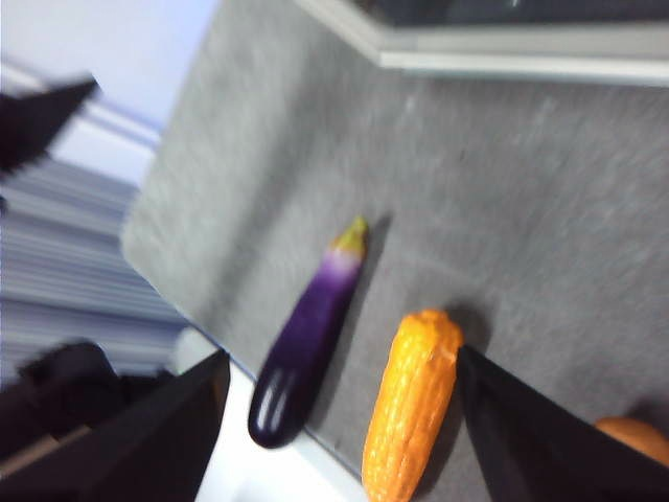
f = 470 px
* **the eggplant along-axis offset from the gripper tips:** 21.8 centimeters
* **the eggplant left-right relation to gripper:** left
